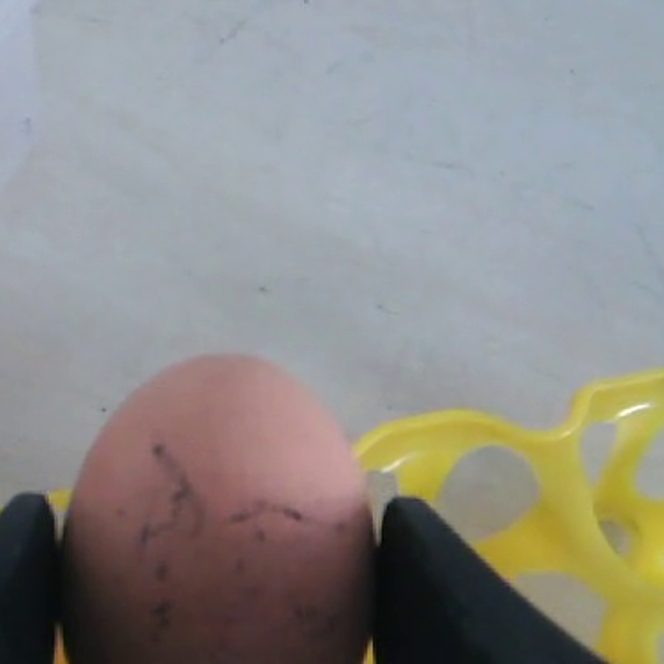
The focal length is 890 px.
the speckled brown egg seen at <218, 579> distance from fingertips: 2.2 centimetres
